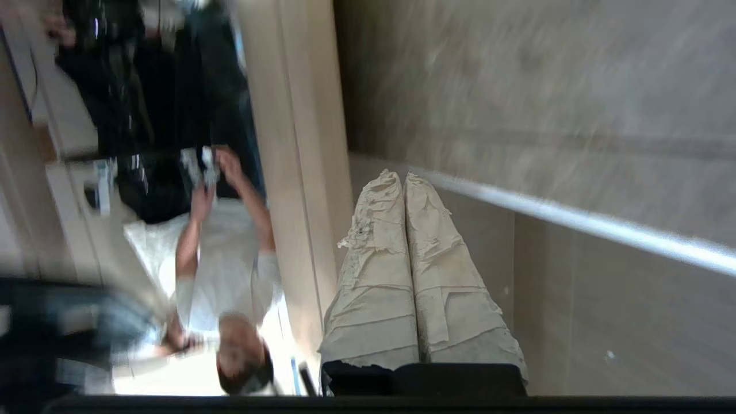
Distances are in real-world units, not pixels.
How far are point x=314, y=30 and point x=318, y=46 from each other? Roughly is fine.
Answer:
2 cm
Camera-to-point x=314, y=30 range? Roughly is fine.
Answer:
54 cm
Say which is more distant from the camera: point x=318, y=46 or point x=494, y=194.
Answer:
point x=318, y=46
